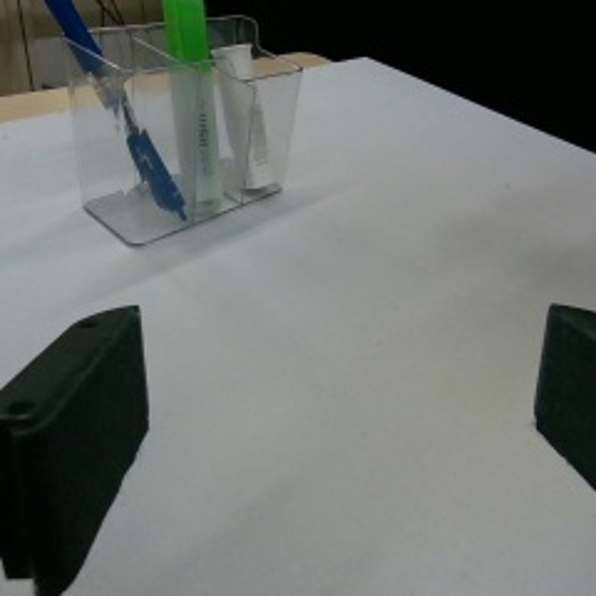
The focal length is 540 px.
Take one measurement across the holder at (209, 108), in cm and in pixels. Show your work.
Physical span ≈ 13.2 cm
Edge pixels: (76, 141), (293, 118)
Apparent span = sqrt((293 - 76)^2 + (141 - 118)^2) = 218 px
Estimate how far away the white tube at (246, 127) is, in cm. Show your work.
Physical span ≈ 9.0 cm
Edge pixels: (230, 45), (258, 187)
Apparent span = sqrt((258 - 230)^2 + (187 - 45)^2) = 145 px
Depth = focal length * physical span / apparent span = 540 * 9.0 / 145 = 33.5 cm
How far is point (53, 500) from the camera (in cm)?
6.5
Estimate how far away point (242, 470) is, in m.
0.214
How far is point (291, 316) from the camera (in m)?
0.288
